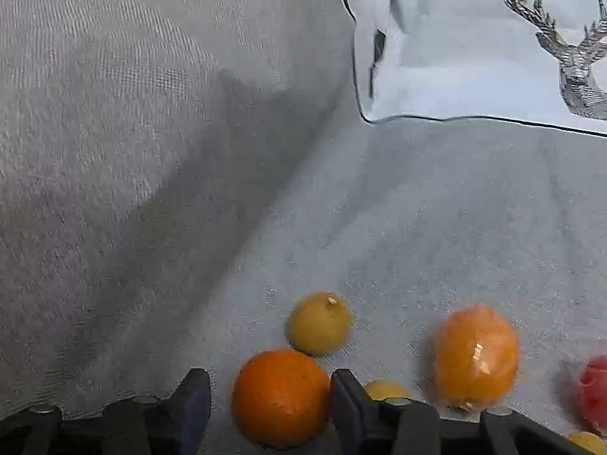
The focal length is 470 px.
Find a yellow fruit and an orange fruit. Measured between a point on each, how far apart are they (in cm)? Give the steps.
Yellow fruit: at (319, 322), depth: about 20.5 cm
Orange fruit: at (281, 390), depth: about 15.1 cm
Difference in the image plane: about 2.4 cm
Depth difference = 20.5 - 15.1 = 5.4 cm
Straight-line distance = sqrt(difference in the image plane^2 + depth difference^2) = sqrt(2.4^2 + 5.4^2) = 5.9 cm
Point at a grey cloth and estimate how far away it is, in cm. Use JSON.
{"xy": [127, 152], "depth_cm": 11.9}
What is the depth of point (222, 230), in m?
0.177
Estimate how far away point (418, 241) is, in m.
0.256
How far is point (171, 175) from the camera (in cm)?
13.1
